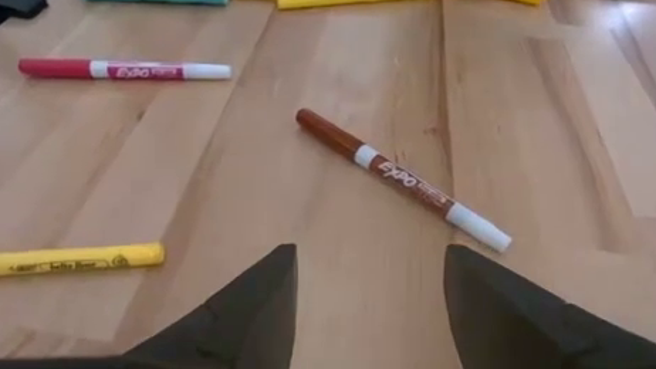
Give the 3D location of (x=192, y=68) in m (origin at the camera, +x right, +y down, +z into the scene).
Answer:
(-0.088, -0.075, 0.299)

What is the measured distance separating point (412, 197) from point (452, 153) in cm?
4.3

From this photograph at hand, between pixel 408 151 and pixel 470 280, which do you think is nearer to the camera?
pixel 470 280

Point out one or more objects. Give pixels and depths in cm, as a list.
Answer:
- brown marker (401, 179): 23.7 cm

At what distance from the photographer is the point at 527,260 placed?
0.214m

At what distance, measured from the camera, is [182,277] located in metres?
0.203

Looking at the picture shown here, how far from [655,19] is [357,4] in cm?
25.0

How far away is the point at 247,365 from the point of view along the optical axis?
6.1 centimetres

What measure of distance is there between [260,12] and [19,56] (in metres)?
0.174

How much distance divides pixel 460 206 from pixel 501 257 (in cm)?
3.0

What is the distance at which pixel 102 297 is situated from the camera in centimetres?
19.5

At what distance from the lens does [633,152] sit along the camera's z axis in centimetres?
26.7

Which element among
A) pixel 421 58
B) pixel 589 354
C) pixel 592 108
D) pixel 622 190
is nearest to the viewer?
pixel 589 354

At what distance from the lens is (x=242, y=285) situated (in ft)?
0.264

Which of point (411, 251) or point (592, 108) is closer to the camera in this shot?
point (411, 251)

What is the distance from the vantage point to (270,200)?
235mm

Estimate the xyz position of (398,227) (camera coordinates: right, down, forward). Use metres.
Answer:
(0.034, 0.021, 0.225)

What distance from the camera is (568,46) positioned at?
1.139 feet
